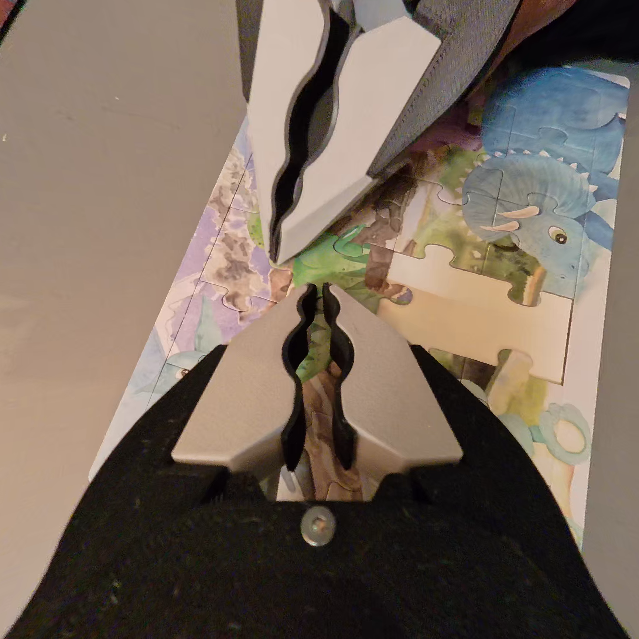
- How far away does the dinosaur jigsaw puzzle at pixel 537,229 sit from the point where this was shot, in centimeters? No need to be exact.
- Around 16cm.
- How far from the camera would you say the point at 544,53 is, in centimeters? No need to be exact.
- 19cm or so.
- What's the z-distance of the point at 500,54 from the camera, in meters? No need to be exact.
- That's 0.12m.
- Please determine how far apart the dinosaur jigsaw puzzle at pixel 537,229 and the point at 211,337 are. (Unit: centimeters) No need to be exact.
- 18cm
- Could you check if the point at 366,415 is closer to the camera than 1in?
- No.
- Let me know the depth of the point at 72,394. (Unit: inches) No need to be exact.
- That's 6in.
